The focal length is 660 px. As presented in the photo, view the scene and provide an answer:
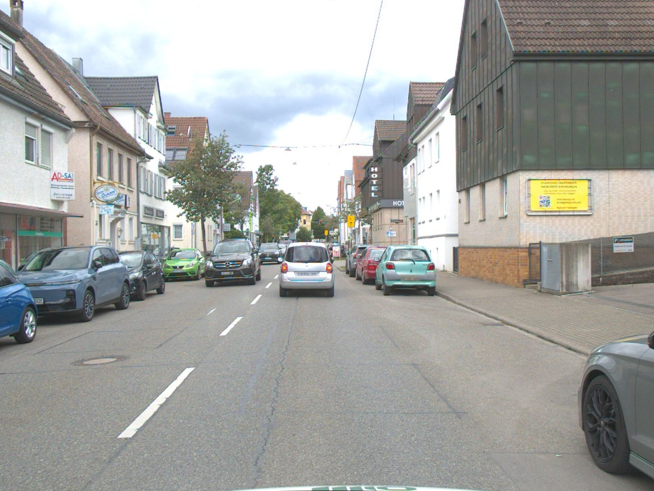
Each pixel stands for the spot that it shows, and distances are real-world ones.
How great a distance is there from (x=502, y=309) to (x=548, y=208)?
6.11m

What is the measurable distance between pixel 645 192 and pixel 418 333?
12292mm

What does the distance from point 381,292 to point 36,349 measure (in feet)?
42.1

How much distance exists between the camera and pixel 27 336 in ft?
37.5

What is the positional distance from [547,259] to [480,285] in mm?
4646

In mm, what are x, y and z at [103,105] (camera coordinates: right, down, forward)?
(-12972, -7699, 38246)

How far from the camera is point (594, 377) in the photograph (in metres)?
4.85

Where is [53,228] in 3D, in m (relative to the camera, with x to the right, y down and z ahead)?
(-9.93, -0.58, 24.02)

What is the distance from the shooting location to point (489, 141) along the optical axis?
2345 cm

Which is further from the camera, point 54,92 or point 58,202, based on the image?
point 54,92

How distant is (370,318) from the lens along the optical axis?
14.3 m

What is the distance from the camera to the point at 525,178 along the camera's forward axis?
20416 millimetres

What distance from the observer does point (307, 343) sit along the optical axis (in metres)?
10.6

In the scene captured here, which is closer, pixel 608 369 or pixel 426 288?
pixel 608 369

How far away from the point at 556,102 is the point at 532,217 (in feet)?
11.5

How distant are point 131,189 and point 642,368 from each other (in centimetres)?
3286

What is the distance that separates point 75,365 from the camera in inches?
367

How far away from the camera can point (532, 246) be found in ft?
66.9

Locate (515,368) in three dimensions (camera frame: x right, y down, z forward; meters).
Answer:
(2.43, 1.52, 8.53)

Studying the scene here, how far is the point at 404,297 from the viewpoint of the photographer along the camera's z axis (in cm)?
2039

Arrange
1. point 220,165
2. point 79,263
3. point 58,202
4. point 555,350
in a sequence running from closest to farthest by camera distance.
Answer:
point 555,350, point 79,263, point 58,202, point 220,165

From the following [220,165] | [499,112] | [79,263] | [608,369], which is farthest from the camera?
[220,165]
